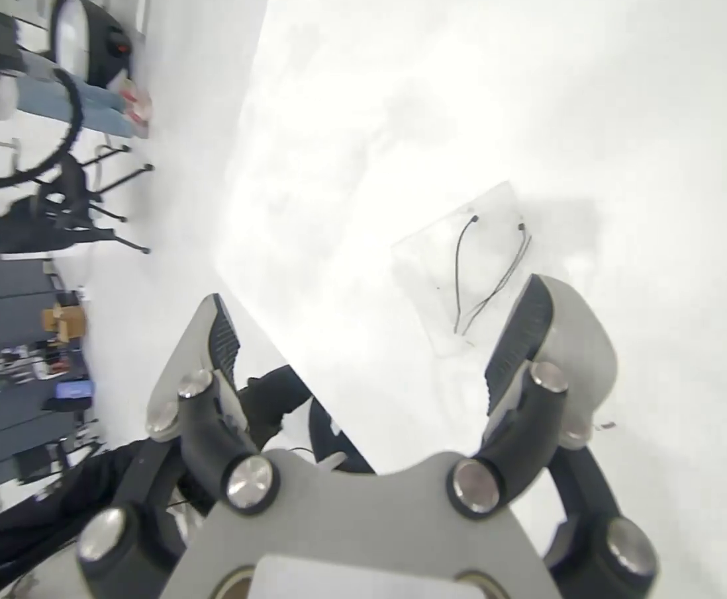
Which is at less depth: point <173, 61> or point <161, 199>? point <173, 61>
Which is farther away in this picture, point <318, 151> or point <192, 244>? point <192, 244>
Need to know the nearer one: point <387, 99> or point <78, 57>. point <387, 99>
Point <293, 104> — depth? about 0.30 meters
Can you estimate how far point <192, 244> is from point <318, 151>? about 1.85 meters
